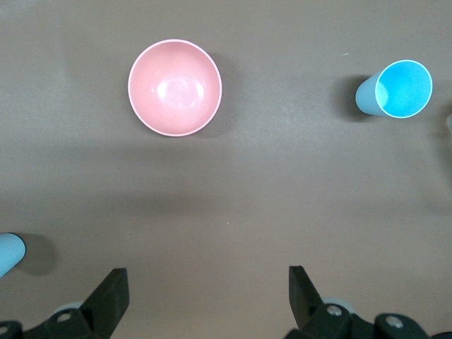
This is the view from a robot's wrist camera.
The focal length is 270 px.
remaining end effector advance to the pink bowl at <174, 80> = 28.5 cm.
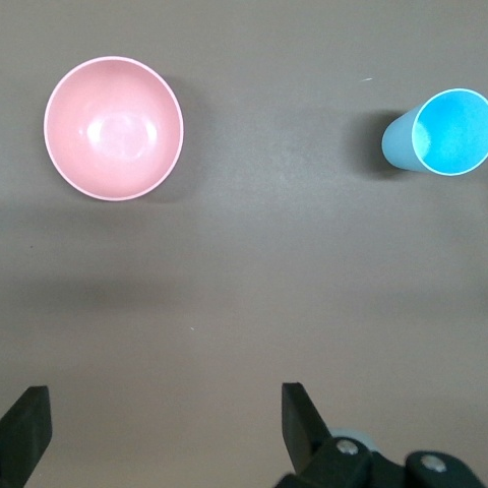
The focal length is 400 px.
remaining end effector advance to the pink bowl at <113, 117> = 27.2 cm.
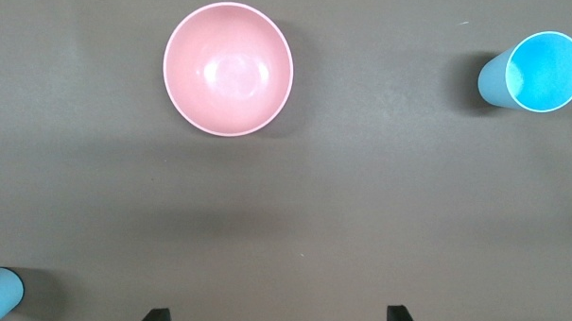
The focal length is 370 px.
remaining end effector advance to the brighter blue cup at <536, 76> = 25.7 cm.
